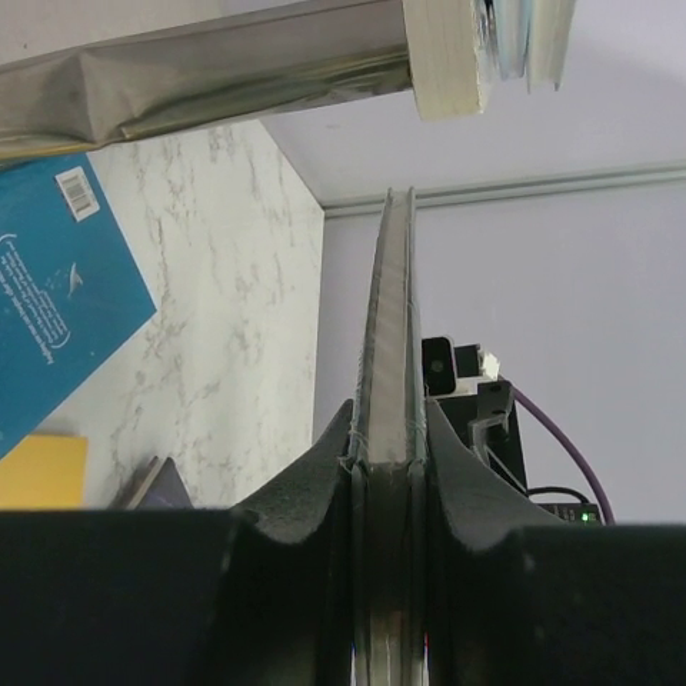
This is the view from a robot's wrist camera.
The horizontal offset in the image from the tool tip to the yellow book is 24.8 cm to the left.
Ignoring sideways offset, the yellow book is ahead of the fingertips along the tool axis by 9.9 cm.
